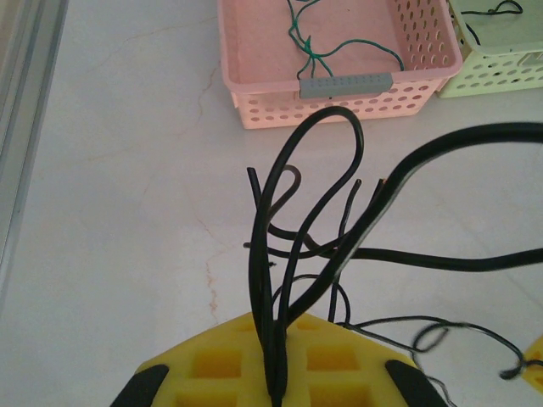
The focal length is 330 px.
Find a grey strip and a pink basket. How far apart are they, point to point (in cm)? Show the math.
Grey strip: at (377, 82), depth ≈ 28.0 cm
Pink basket: at (260, 57), depth ≈ 39.0 cm
Gap across the image ≈ 12.4 cm
Depth gap = 39.0 − 28.0 = 11.0 cm
Distance = √(gap across the image² + depth gap²) = √(12.4² + 11.0²) = 16.6 cm
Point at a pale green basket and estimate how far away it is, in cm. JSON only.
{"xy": [506, 64], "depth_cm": 31.0}
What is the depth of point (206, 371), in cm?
6.6
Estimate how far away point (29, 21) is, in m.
0.45
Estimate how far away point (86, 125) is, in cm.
37.1
